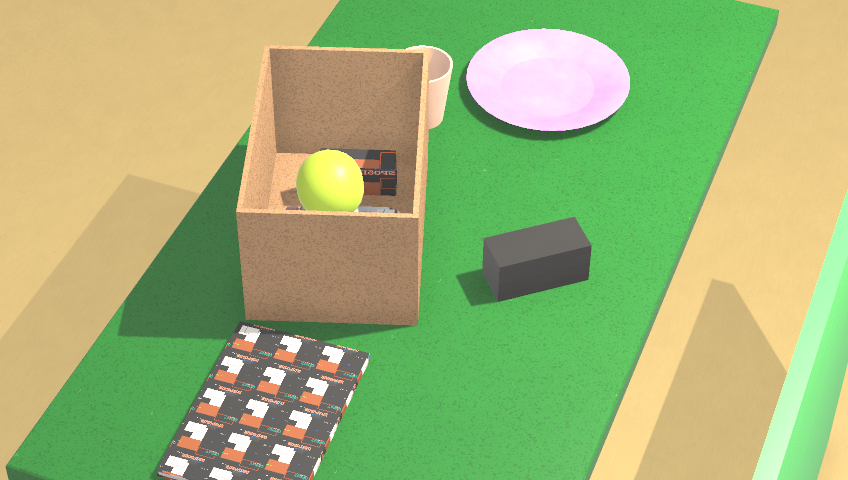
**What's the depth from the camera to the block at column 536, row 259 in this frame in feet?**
6.8 feet

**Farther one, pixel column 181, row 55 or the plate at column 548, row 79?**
Pixel column 181, row 55

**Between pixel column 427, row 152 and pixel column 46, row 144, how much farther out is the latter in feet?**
4.5 feet

